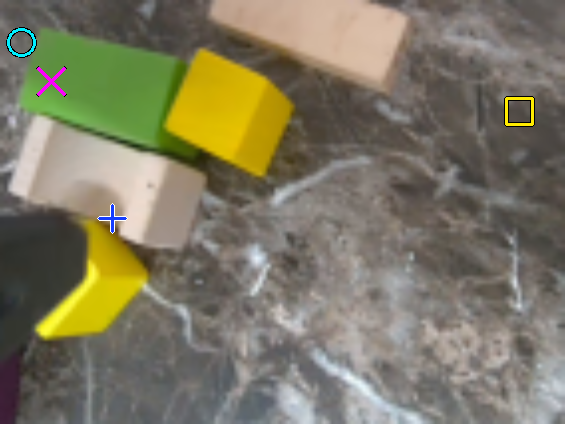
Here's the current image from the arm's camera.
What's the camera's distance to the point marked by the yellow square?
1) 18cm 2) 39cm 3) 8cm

1)

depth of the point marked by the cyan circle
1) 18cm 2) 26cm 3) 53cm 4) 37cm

2)

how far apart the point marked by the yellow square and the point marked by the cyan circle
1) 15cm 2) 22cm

2)

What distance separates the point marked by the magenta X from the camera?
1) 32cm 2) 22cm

2)

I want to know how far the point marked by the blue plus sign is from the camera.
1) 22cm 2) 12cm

1)

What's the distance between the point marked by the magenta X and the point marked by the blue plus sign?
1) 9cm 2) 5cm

2)

